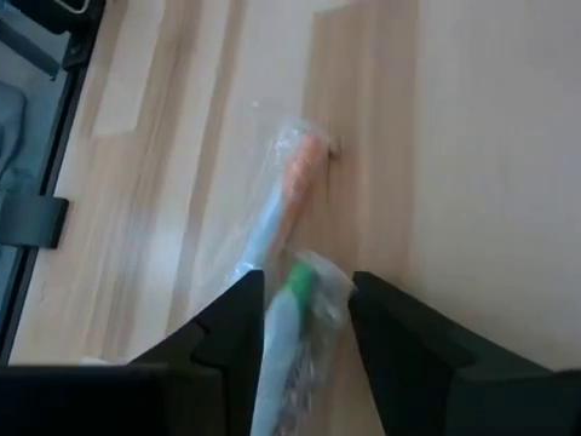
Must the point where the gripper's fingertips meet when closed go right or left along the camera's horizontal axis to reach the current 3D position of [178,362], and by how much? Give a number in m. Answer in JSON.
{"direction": "left", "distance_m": 0.022}

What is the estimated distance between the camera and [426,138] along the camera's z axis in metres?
0.11

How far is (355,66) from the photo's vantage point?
0.12 metres

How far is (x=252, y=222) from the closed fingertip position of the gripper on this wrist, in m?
0.03

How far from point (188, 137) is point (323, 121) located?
5.5 centimetres

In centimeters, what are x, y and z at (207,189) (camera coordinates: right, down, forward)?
(-2.9, -1.0, 13.7)

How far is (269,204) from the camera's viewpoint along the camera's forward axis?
0.377ft

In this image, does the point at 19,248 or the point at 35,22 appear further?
the point at 35,22

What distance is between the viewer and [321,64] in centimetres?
12.7

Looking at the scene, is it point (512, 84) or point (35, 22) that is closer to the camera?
point (512, 84)

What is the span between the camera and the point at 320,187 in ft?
0.37

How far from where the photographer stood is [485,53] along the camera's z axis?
0.341 feet

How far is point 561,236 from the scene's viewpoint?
0.09 metres

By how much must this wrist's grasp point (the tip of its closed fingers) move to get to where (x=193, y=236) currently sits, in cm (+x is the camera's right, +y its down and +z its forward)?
(-3.9, -1.3, 2.5)

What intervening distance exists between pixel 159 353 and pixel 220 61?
120 mm

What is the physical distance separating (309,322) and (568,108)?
0.08 m

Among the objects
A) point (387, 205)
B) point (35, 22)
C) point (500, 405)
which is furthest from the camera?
point (35, 22)

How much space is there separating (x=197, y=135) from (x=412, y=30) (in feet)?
0.26

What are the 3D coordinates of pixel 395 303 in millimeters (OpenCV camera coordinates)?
(22, 18, 84)

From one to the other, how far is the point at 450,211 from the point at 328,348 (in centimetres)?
4.5

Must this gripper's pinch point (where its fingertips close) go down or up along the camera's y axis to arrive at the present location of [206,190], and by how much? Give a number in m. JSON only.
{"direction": "up", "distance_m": 0.029}

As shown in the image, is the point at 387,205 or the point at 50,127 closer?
the point at 387,205

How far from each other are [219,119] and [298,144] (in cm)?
4.0

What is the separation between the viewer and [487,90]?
102 millimetres

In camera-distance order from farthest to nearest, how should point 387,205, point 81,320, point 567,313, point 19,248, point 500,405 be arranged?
1. point 19,248
2. point 81,320
3. point 387,205
4. point 567,313
5. point 500,405

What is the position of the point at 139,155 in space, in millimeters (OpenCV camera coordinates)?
(-62, -25, 158)

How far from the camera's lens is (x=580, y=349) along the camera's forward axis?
8.1 centimetres
